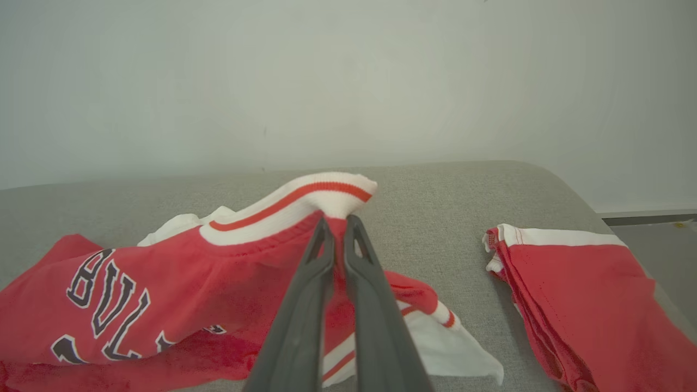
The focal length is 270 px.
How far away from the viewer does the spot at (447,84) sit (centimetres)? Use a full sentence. Relative to the camera, the spot at (447,84) sits at a depth of 47.1 centimeters.
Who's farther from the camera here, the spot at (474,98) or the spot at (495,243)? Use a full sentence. Between the spot at (474,98) and the spot at (495,243), the more distant from the lens is the spot at (474,98).
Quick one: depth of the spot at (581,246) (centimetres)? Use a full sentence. In camera coordinates, the spot at (581,246) has a depth of 24.8 centimeters.
